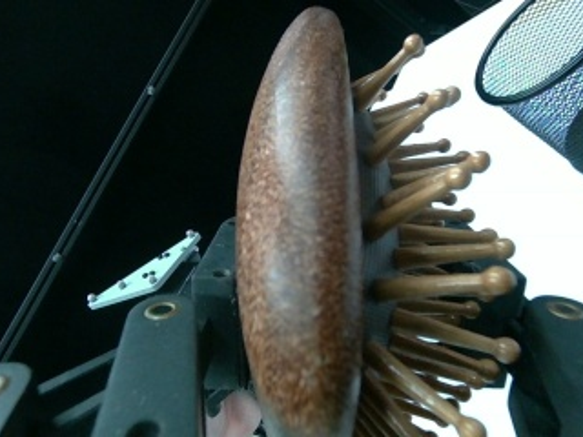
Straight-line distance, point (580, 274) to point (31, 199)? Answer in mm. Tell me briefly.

As the crow flies, point (580, 274) to point (31, 199) is 1203 mm.

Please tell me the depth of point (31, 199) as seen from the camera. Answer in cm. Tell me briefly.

Point (31, 199) lies at roughly 106.8 cm from the camera.

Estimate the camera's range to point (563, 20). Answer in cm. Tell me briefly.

Point (563, 20) lies at roughly 23.3 cm from the camera.

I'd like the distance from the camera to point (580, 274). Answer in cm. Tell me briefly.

Looking through the camera, point (580, 274) is about 23.5 cm away.

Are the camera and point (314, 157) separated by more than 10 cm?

no

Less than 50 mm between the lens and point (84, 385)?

no

